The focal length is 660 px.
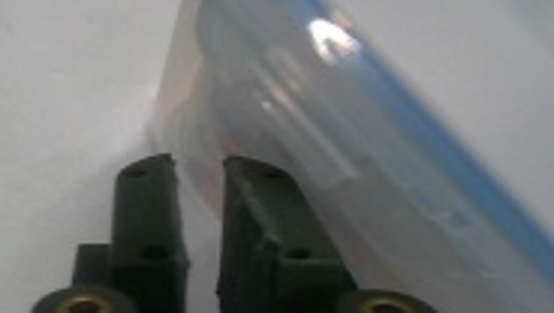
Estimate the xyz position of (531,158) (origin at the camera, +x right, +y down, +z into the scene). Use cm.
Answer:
(6.4, 0.1, 18.3)

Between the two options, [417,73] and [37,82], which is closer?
[37,82]

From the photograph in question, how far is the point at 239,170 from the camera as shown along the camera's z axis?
0.105m

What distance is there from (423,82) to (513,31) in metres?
0.038

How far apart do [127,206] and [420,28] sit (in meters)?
0.121

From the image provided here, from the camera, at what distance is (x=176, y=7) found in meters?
0.171

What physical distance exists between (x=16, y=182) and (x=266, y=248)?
0.072 metres

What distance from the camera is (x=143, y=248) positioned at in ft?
0.279

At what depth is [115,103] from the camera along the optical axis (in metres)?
0.150

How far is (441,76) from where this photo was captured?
187mm

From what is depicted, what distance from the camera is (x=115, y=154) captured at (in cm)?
14.4

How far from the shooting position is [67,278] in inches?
4.98

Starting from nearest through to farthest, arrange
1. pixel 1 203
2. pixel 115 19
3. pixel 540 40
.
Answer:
pixel 1 203
pixel 115 19
pixel 540 40

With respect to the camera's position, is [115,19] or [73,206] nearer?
[73,206]

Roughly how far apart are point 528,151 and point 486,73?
24 millimetres

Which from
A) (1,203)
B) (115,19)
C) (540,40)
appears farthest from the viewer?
(540,40)

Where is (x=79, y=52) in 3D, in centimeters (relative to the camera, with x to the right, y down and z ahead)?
(-4.7, -2.5, 15.4)

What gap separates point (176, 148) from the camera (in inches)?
5.39

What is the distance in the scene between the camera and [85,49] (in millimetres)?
155

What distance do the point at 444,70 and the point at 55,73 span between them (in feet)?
0.336

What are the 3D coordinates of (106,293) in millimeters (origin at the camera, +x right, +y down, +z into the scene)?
(-20, 16, 76)

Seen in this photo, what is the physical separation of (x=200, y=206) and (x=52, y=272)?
3.4 cm
